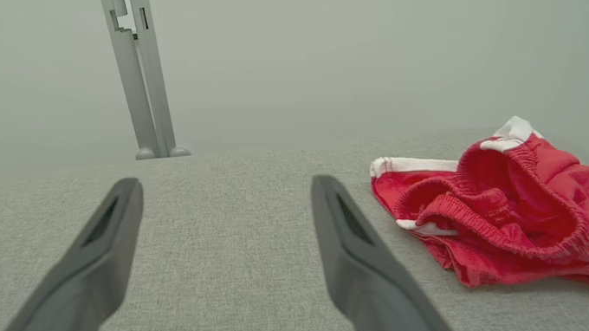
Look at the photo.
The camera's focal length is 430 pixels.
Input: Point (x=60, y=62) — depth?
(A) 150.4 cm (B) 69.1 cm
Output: B
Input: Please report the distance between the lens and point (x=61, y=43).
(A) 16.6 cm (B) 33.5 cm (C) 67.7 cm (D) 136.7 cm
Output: C
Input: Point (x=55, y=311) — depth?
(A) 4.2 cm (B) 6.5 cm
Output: B
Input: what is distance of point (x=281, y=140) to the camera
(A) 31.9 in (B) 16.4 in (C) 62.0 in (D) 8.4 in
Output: A
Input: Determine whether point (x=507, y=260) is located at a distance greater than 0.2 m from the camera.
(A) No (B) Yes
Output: B
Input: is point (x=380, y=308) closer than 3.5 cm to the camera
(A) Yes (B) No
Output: B
